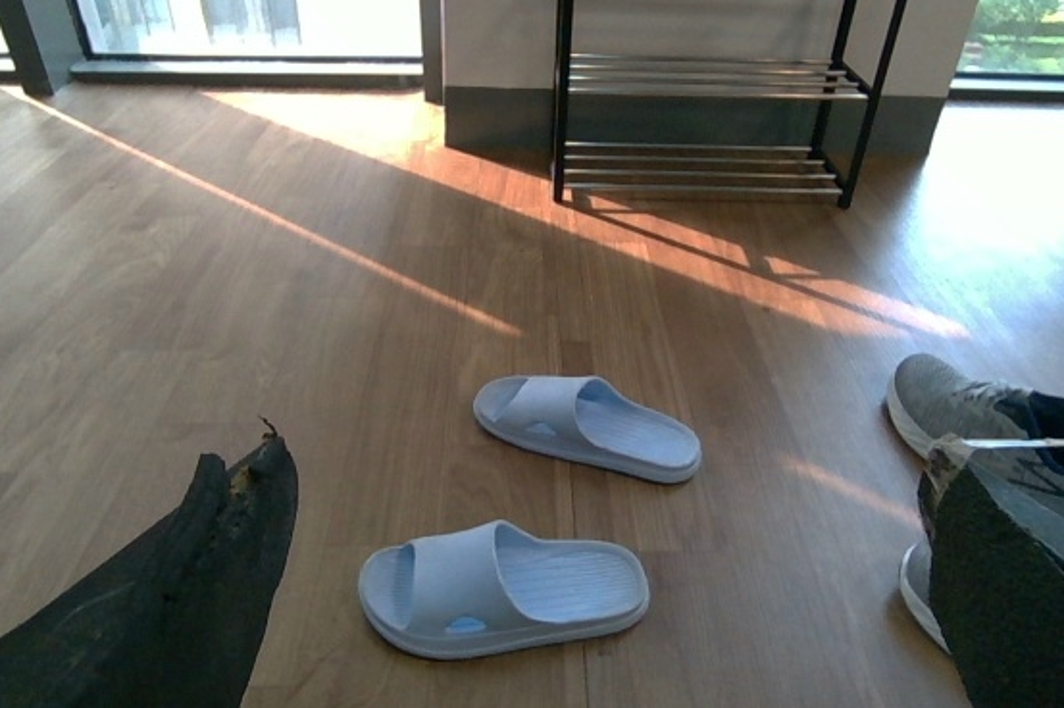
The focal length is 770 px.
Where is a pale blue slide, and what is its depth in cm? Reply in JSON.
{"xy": [491, 589], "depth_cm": 60.1}
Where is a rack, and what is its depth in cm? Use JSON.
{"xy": [603, 166], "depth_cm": 135.7}
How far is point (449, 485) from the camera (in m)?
0.742
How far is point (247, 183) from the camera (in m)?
1.290
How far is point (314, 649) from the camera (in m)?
0.606
